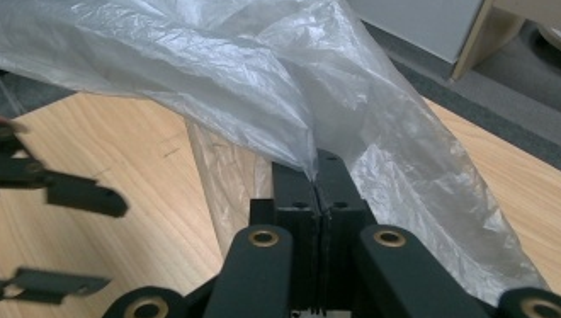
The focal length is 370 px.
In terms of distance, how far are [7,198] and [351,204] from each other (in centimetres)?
38.7

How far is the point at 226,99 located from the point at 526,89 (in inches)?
68.72

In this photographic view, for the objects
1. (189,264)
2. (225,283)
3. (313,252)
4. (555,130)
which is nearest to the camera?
(225,283)

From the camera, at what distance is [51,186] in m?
0.189

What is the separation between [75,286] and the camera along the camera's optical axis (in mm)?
173

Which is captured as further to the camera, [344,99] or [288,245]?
[344,99]

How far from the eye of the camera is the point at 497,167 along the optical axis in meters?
0.405

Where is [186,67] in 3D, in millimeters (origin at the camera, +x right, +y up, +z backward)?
(-26, 25, -101)

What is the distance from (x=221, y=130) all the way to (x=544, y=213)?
15.17 inches

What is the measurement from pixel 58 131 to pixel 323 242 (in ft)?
1.391

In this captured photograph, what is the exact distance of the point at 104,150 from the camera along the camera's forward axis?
0.394m

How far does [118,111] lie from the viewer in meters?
0.439

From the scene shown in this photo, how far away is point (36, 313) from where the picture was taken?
0.915 feet

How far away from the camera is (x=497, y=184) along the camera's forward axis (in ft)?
1.275

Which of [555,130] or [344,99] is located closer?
[344,99]

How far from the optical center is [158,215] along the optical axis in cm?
34.4

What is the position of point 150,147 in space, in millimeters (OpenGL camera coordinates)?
(-143, 13, -401)
